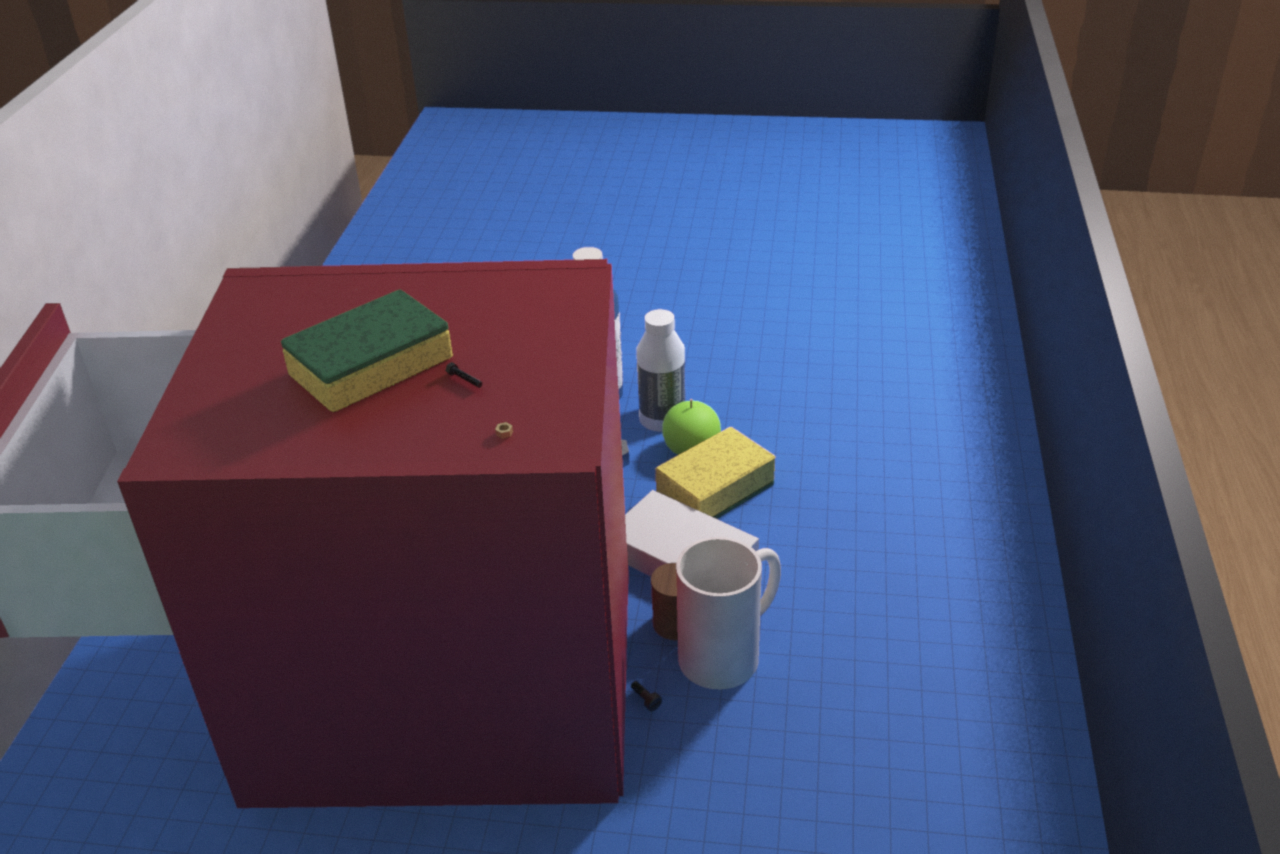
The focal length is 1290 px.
Q1. How far from the camera would you say the mug seen at (722, 618) is? Answer in centimetres. Roughly is fine.
A1. 104 cm

Q2. Depth of the sponge seen at (717, 473) from the viewer? Answer in centimetres. Roughly is fine.
A2. 125 cm

Q3. Can you tell how far the bottle seen at (659, 369) is from the camera? Answer in centimetres. Roughly is fine.
A3. 132 cm

